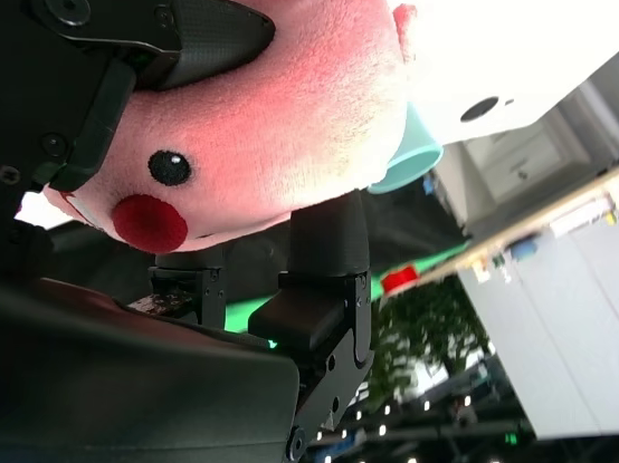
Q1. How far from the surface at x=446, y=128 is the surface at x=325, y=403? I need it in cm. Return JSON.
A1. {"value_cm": 57.5}

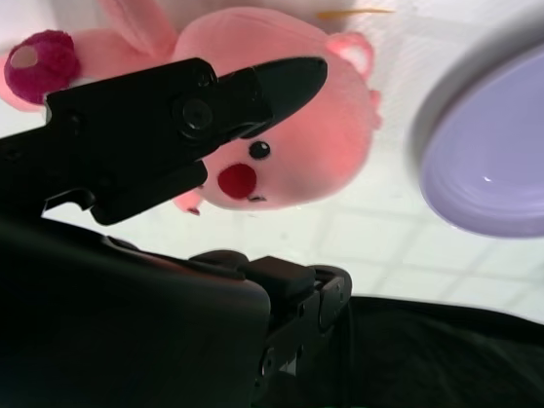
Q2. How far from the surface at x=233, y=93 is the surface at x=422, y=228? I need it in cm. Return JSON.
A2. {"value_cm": 32.9}

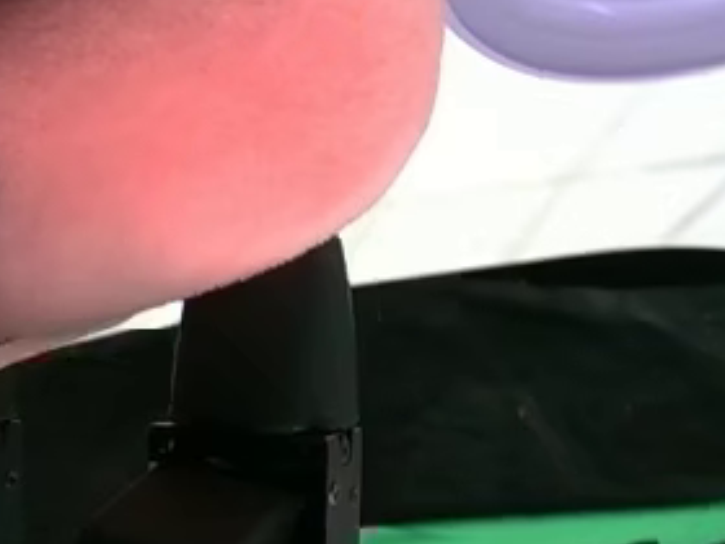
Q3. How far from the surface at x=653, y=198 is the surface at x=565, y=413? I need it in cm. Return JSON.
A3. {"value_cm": 42.3}

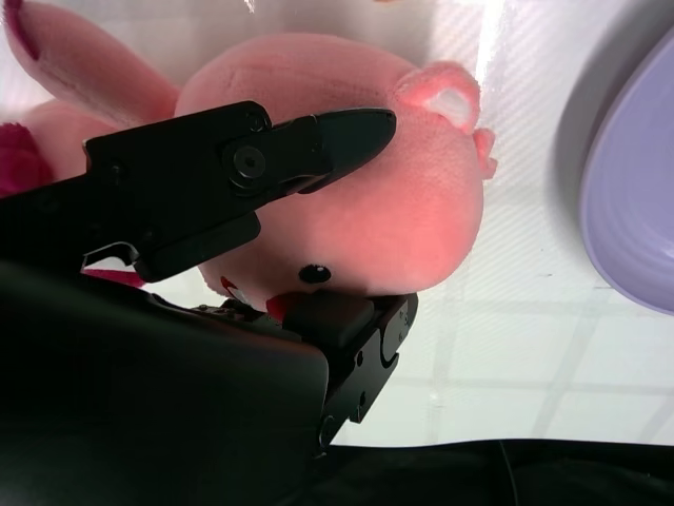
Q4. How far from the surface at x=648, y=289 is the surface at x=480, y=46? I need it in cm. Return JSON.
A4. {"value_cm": 15.2}

